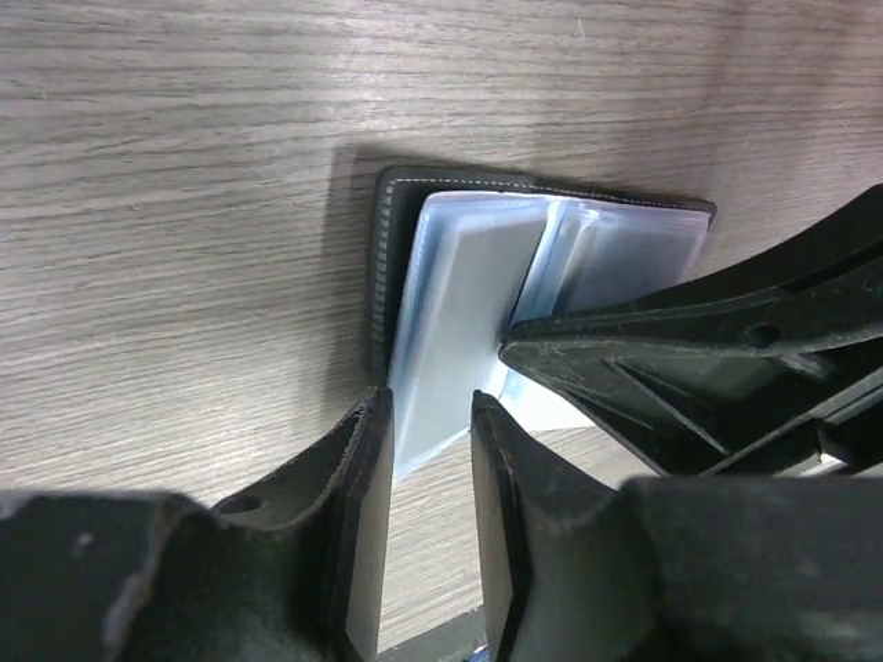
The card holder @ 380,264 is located 1.7 inches from the end effector's fingertips.
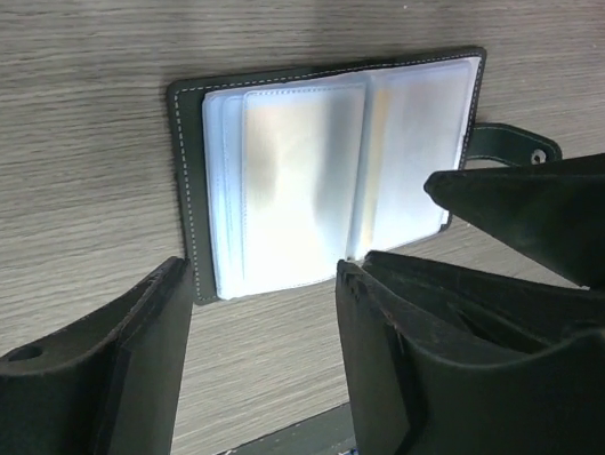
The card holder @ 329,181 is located 2.8 inches from the end effector's fingertips.
